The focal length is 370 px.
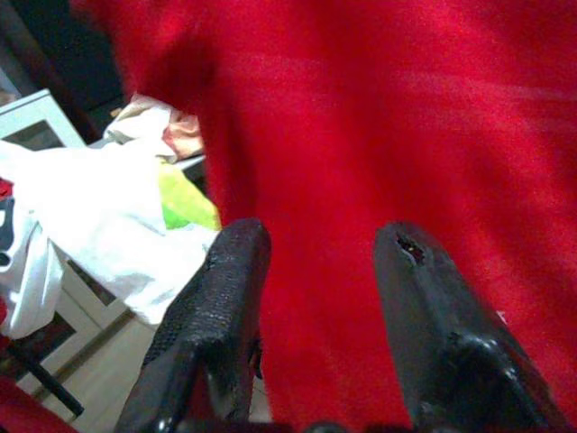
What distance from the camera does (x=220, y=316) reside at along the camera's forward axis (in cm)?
6.1

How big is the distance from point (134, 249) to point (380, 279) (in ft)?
1.091

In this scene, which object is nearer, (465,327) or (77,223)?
(465,327)

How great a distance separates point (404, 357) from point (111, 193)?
365mm

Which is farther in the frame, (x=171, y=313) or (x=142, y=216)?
(x=142, y=216)

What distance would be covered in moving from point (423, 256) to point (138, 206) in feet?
1.142

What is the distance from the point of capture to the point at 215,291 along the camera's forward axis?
6.5 centimetres

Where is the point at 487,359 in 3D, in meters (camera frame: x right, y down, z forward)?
(0.031, 0.022, 0.058)

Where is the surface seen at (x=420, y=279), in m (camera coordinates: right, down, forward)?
(0.024, 0.012, 0.069)

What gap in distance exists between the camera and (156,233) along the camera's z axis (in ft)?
1.226

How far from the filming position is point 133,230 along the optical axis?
14.57 inches

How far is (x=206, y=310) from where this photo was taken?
0.203 ft

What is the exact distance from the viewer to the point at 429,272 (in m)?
0.069

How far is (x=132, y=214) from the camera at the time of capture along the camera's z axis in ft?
1.211

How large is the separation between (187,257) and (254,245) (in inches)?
12.67

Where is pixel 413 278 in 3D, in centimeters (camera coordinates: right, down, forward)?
(2.3, 1.2, 7.0)

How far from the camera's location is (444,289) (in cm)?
6.5

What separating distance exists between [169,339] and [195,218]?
33.8 centimetres

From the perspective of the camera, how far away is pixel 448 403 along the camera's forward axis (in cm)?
6.3

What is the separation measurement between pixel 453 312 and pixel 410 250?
0.017 meters

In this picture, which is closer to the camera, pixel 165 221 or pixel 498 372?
pixel 498 372
